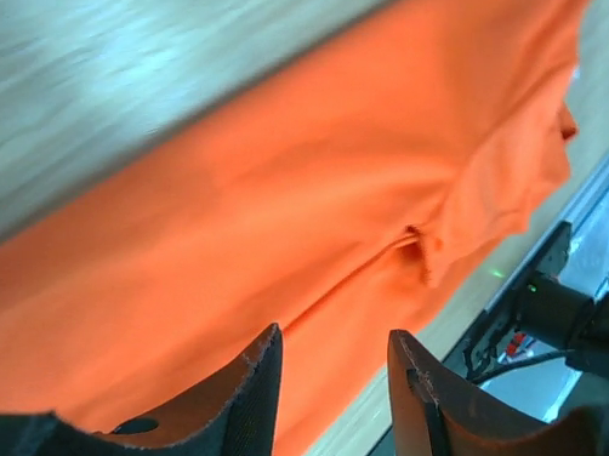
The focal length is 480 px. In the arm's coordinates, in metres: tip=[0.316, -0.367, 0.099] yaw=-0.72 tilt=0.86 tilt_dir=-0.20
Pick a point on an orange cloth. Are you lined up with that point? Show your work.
Orange cloth: at (329, 206)
Where the gripper would land, going straight down: (209, 258)
Gap right in the picture ~ 0.061 m
Gap up in the picture ~ 0.007 m
Picture right, in the arm's axes = (cos(yaw), sin(yaw)) = (cos(-0.72), sin(-0.72)) = (0.752, -0.659)
Picture up, in the arm's axes = (-sin(yaw), cos(yaw)) = (0.659, 0.752)
Move = gap right * picture right + gap up * picture up = 0.061 * (0.752, -0.659) + 0.007 * (0.659, 0.752) = (0.050, -0.035) m
New position = tip + move = (0.316, -0.367) + (0.050, -0.035) = (0.366, -0.402) m
Length of the move = sqrt(0.050**2 + (-0.035)**2) = 0.061 m
Lined up (within 0.02 m)? 0.061 >= 0.02, so no
